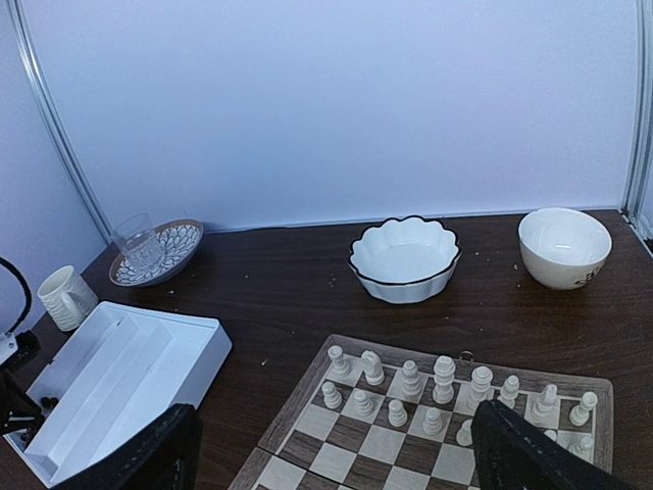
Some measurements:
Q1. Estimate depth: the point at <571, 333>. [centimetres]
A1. roughly 30.0 cm

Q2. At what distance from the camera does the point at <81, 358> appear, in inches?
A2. roughly 16.7 in

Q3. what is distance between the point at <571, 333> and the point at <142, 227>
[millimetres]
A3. roughly 672 mm

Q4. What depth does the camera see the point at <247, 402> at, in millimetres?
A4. roughly 332 mm

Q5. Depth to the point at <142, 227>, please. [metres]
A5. roughly 0.569 m

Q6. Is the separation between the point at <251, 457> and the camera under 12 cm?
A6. no

